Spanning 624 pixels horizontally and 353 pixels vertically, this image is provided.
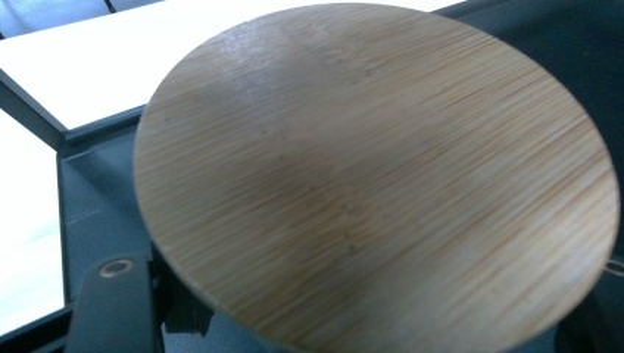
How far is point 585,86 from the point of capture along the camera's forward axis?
19.2 cm

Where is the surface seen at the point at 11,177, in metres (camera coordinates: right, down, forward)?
(-0.164, 0.000, 0.173)

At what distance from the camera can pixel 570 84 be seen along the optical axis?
193mm

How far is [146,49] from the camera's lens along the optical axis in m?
0.235

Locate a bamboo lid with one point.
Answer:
[376, 177]

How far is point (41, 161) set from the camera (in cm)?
17.7

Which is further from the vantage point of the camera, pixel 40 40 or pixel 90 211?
pixel 40 40

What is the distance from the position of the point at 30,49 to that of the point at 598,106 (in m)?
0.383

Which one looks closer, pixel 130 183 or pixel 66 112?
pixel 130 183

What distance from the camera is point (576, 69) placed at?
7.86 inches

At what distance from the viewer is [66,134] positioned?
0.169 meters

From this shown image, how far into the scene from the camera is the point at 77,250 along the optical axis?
14.2 centimetres

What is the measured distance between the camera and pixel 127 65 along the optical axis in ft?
0.740

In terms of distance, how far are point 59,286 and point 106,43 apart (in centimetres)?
18.5

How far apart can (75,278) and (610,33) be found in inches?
13.68

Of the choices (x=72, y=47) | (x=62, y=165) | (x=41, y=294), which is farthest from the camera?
(x=72, y=47)

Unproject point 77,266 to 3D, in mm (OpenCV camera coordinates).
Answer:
(-103, 39, 139)

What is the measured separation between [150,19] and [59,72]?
7.9cm
